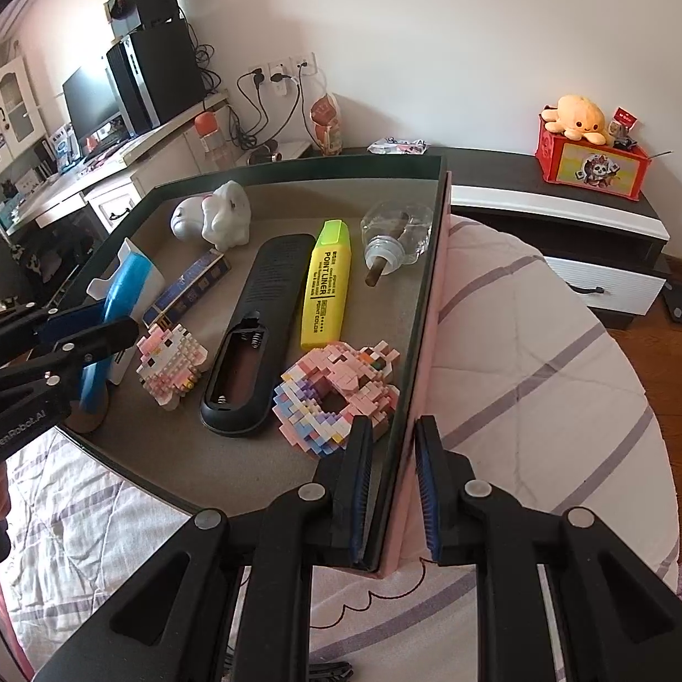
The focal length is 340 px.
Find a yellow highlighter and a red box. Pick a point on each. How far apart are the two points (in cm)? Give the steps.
Yellow highlighter: pixel (331, 256), depth: about 21.0 cm
Red box: pixel (583, 164), depth: about 76.8 cm
Gap across the image: about 74.6 cm
Depth gap = 76.8 - 21.0 = 55.8 cm
Straight-line distance = sqrt(gap across the image^2 + depth gap^2) = sqrt(74.6^2 + 55.8^2) = 93.2 cm
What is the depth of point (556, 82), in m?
0.739
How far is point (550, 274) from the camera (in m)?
0.210
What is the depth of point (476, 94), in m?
0.851
